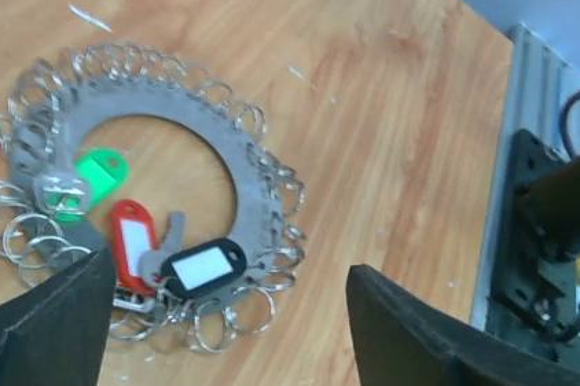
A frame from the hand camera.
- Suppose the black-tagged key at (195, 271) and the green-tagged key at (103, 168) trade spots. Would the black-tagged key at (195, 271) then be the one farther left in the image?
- yes
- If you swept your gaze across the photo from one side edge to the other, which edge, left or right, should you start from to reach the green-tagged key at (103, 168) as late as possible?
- right
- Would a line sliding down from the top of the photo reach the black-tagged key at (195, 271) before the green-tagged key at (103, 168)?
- no
